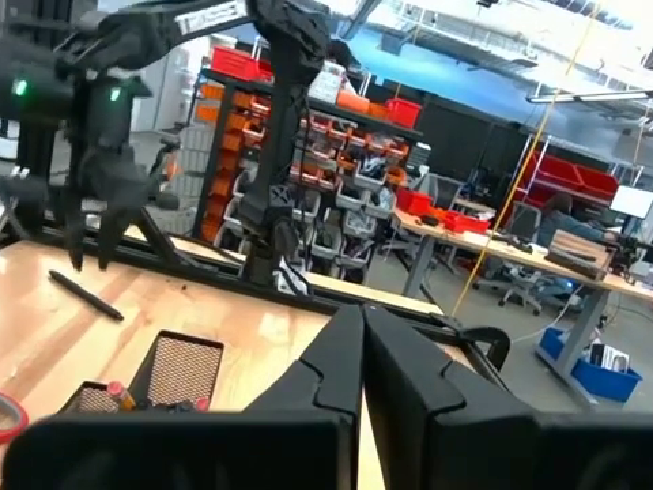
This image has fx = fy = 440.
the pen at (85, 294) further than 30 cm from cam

Yes.

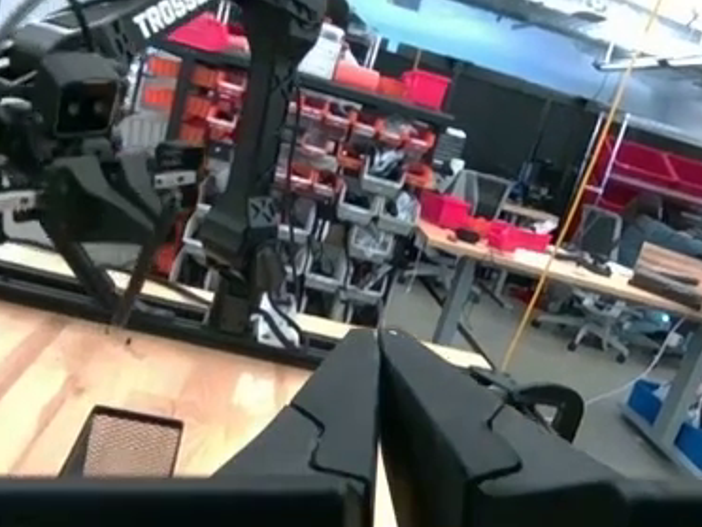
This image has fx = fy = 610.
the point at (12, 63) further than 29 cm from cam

Yes.

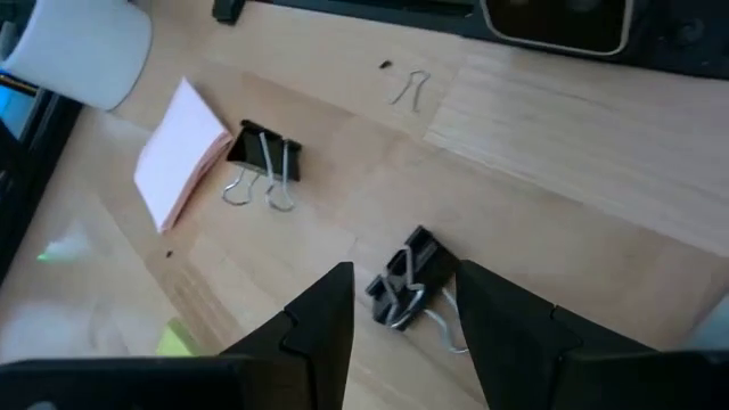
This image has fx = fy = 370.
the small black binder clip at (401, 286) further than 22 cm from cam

No.

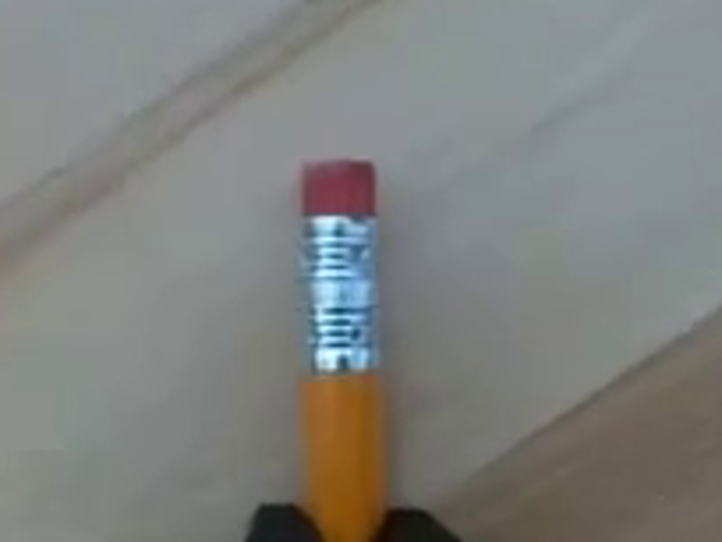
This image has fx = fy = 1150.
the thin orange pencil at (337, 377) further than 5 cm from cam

Yes.

